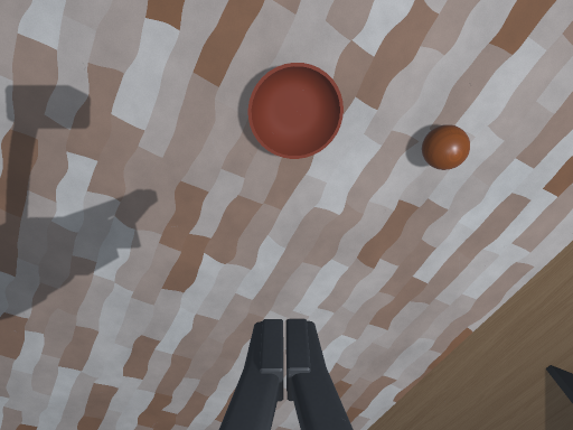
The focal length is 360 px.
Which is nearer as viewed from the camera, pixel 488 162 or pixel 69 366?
pixel 488 162

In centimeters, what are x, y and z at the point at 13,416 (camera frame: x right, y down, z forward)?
(-41.8, 30.8, 55.1)

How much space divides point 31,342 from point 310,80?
19.06 inches

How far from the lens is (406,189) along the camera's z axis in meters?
0.39

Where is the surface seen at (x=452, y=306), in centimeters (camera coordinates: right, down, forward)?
(22.4, 12.3, 48.4)

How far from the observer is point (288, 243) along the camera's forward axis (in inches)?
16.43

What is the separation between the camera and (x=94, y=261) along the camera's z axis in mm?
415

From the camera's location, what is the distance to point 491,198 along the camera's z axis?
1.319 feet

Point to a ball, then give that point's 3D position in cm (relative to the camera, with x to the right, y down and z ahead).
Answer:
[445, 147], at (14.4, -6.1, 32.5)

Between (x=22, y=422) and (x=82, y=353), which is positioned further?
(x=22, y=422)

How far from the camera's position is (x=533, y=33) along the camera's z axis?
31.8 centimetres

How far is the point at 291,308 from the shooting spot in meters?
0.47

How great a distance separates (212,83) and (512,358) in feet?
6.68

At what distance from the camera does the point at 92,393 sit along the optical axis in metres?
0.54

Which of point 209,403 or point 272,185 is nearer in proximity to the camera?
point 272,185

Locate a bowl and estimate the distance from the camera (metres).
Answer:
[296,110], 0.336 metres

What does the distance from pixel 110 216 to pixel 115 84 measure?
14.1 cm

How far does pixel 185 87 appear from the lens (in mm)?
325
